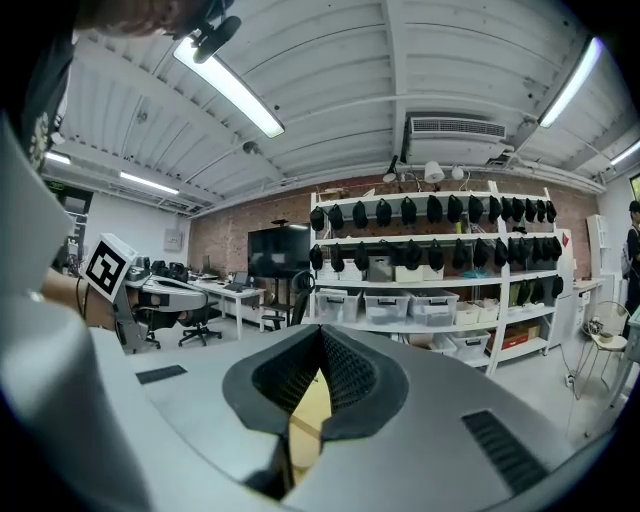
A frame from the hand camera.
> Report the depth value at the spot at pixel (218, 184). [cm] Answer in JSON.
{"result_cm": 296.9}
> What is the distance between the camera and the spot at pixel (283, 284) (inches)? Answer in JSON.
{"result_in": 94.6}
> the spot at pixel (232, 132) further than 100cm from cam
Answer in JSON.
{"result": true}
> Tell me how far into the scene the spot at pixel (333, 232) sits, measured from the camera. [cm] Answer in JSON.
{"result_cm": 224.8}
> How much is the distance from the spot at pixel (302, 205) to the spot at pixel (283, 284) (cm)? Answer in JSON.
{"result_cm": 136.3}
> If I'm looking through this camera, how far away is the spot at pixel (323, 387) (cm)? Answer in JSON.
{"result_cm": 46.3}
